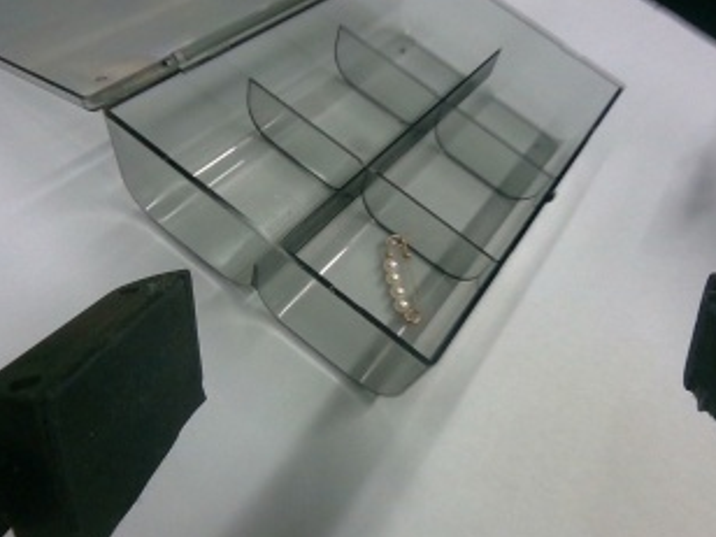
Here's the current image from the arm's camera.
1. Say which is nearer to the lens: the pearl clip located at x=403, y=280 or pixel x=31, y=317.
pixel x=31, y=317
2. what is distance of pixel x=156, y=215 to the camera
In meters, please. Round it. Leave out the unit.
0.18
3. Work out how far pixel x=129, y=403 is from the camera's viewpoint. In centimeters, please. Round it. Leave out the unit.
7
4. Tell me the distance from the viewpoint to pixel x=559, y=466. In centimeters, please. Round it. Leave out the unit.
18
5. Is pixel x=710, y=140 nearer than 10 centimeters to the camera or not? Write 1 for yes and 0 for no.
0
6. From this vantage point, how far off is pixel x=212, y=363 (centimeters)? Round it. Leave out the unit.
17
